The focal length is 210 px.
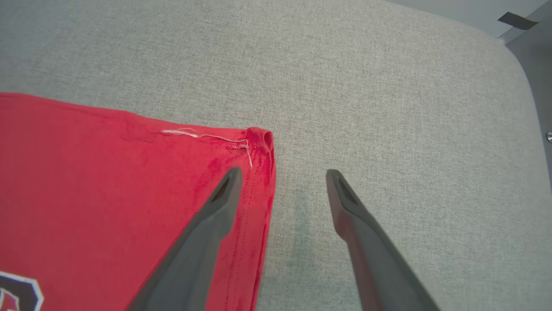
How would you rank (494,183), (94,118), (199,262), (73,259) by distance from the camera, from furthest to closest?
(494,183) > (94,118) > (73,259) > (199,262)

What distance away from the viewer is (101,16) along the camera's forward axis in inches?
6.88

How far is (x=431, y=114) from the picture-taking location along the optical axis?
190 mm

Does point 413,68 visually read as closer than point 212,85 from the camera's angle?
No

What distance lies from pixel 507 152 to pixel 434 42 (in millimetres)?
130

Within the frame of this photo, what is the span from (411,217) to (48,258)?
0.834 feet

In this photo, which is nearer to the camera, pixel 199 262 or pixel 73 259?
pixel 199 262

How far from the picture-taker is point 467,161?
183mm

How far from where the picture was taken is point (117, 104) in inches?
6.19

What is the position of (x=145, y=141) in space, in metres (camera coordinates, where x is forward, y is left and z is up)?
(0.152, 0.093, 0.009)

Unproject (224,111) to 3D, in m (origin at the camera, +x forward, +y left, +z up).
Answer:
(0.166, 0.039, 0.034)

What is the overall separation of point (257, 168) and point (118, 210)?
9.6 cm

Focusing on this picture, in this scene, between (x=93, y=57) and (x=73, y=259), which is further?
(x=93, y=57)

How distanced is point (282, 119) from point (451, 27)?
0.227m

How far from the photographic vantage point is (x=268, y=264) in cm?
14.6

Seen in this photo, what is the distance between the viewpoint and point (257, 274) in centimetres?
14.2

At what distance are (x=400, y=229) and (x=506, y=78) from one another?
0.717 feet

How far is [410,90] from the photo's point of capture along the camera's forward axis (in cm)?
19.3

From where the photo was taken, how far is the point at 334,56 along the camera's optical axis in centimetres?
19.2

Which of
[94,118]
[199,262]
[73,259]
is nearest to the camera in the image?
[199,262]

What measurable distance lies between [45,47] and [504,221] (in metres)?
0.417

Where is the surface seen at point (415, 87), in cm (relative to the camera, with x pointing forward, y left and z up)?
(19.5, -13.2, 6.2)

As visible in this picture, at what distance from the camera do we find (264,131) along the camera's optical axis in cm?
16.3
